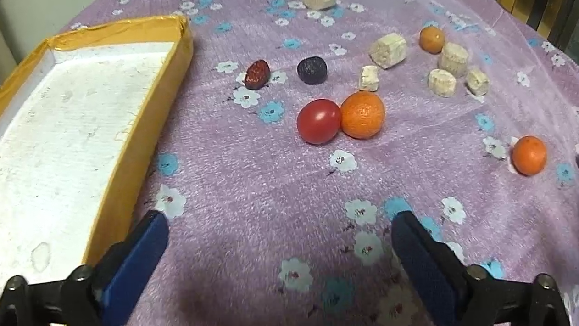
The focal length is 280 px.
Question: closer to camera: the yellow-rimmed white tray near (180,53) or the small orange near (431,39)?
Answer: the yellow-rimmed white tray

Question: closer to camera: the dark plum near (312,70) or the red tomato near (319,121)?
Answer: the red tomato

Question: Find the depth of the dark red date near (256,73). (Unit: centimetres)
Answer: 23.3 centimetres

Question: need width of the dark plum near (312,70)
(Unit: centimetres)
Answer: 2.5 centimetres

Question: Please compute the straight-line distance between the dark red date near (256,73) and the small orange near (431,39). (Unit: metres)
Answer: 0.196 metres

